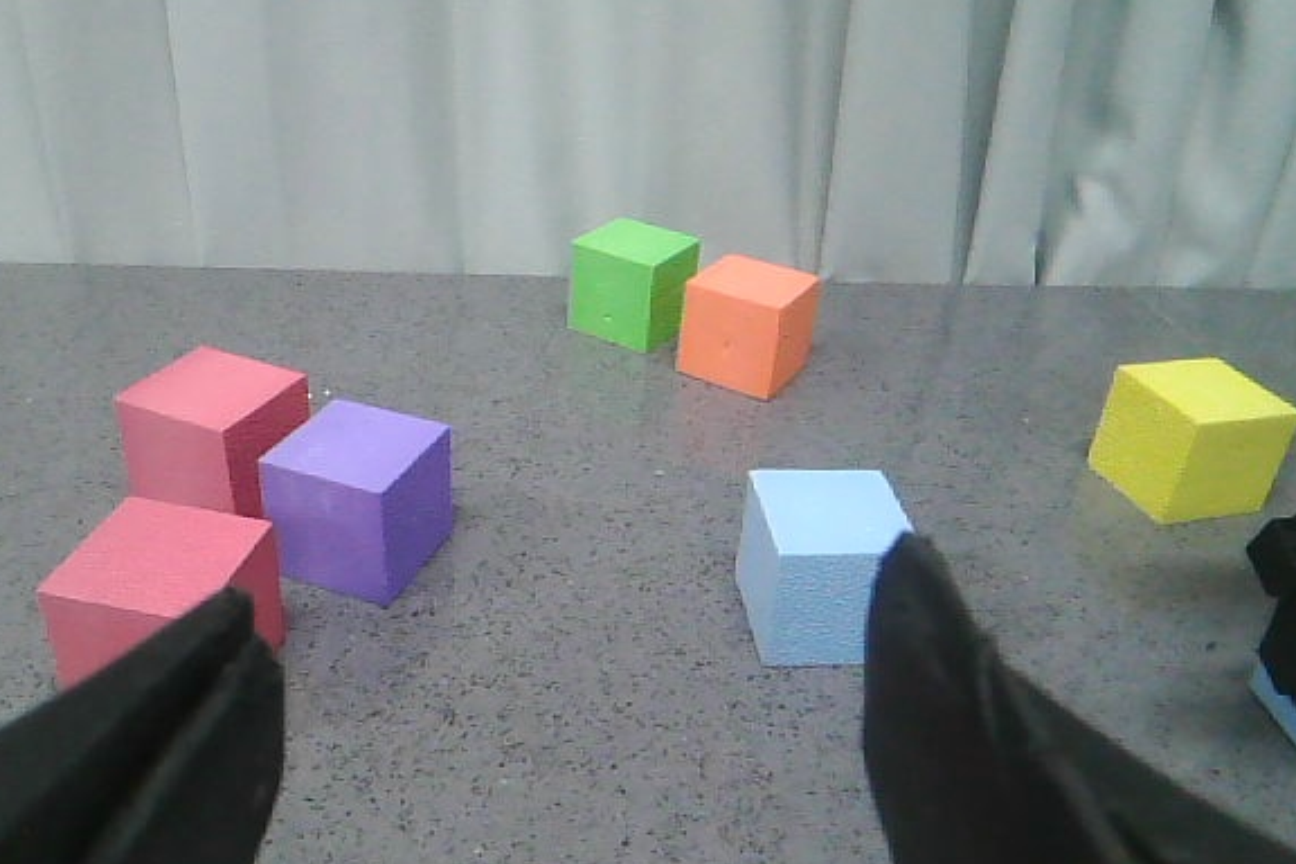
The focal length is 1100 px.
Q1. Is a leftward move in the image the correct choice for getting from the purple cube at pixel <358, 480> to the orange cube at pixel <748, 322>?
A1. no

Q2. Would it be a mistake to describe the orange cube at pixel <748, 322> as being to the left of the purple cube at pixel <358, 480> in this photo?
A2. yes

